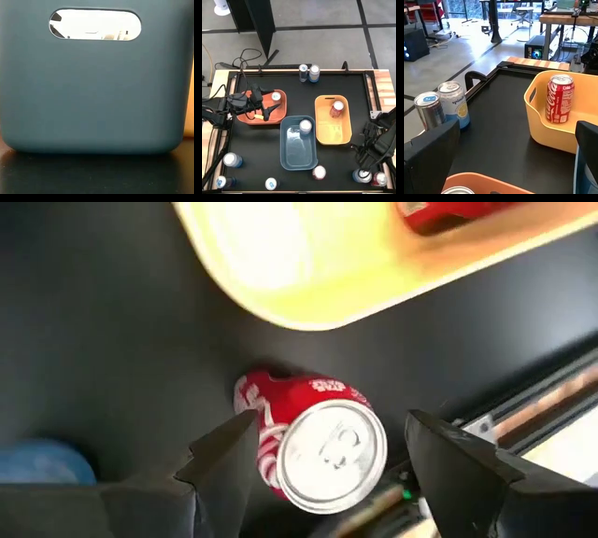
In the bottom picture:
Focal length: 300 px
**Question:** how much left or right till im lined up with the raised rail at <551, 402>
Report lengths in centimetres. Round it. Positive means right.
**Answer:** 29

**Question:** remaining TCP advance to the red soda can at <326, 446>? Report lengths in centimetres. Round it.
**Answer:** 3

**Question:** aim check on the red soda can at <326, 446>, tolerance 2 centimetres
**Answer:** Nope.

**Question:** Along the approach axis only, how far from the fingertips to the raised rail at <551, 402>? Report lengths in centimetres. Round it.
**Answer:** 23

